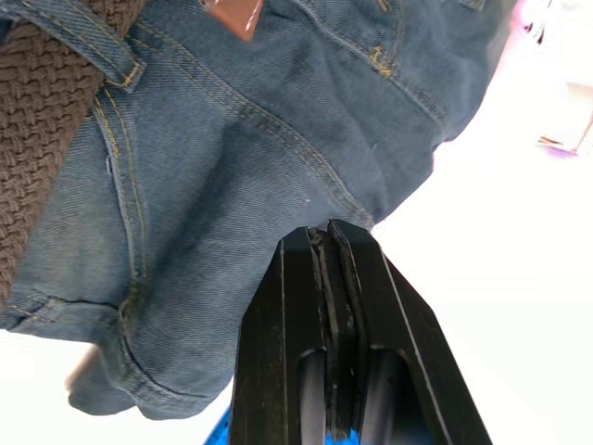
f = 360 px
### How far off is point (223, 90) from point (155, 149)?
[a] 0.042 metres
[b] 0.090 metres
[a] 0.042 metres

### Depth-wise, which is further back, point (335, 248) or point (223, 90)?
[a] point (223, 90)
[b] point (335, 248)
[a] point (223, 90)

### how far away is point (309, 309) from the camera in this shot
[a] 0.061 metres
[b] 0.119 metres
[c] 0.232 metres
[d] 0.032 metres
[a] 0.061 metres

